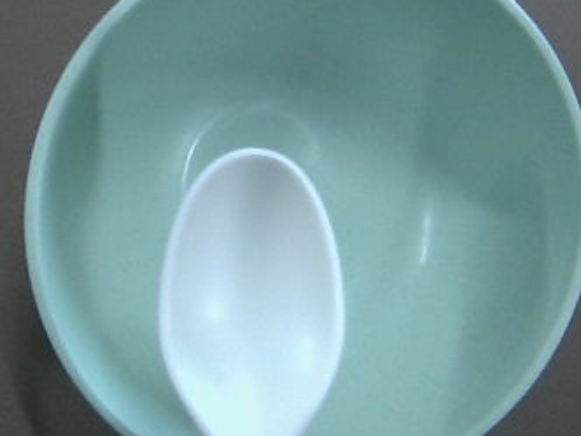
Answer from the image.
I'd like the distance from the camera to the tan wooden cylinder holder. Not in this picture
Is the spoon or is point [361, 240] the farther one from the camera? Point [361, 240]
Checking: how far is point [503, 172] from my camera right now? 8.8 in
